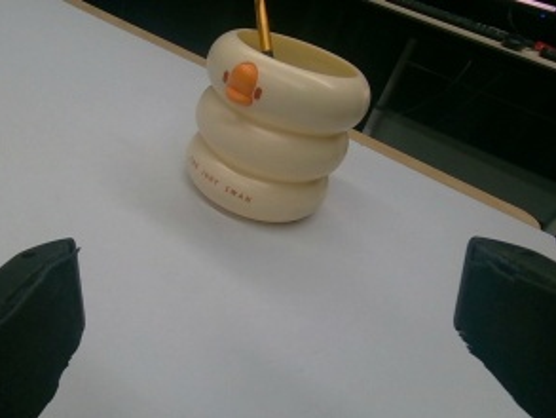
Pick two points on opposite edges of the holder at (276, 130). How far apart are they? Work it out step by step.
True size ≈ 13.1 cm
Opposite edges: (223, 210), (306, 43)
Apparent size = √((306 − 223)² + (210 − 43)²) = 186 px
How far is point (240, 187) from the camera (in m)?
0.253
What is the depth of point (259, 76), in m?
0.218
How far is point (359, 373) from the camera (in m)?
0.199
